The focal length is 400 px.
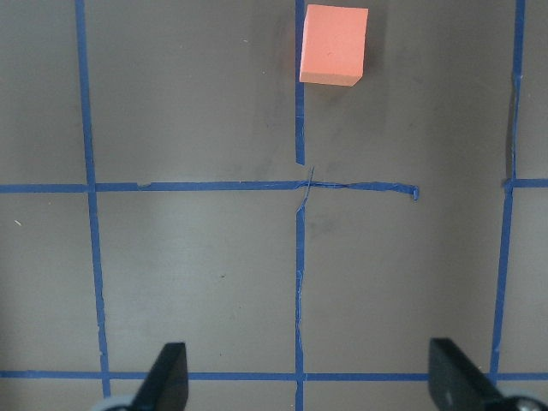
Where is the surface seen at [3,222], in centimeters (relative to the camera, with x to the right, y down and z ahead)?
(-32.7, 1.8, 47.8)

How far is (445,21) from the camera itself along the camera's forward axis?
0.429m

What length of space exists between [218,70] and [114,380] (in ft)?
1.323

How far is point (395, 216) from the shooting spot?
46.3cm

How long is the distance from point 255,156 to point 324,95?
0.337 feet

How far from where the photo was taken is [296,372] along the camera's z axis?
0.495 meters

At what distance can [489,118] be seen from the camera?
443mm

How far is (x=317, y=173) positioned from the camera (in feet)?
1.503

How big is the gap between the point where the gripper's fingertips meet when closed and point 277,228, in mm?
310

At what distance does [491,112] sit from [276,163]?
0.246 m

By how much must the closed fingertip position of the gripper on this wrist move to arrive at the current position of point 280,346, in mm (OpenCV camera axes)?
(-6, 114, 330)

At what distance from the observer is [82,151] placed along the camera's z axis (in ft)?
1.515

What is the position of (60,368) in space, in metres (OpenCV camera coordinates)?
(-0.273, 0.205, 0.504)

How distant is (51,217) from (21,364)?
0.199 m

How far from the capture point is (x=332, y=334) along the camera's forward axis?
48.6cm

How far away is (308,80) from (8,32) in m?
0.342

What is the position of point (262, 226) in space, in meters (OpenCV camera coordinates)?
(-0.015, 0.023, 0.469)

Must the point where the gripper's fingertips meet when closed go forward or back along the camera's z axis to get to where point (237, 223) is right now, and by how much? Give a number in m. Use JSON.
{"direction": "forward", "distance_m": 0.309}

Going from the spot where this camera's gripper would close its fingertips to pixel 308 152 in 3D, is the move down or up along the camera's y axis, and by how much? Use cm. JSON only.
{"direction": "up", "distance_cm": 12.0}

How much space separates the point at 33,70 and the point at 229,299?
0.347m

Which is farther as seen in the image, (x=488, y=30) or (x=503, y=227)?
(x=503, y=227)

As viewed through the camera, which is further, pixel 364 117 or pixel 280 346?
pixel 280 346

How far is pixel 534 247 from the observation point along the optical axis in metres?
0.463

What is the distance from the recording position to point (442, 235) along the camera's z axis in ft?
1.524
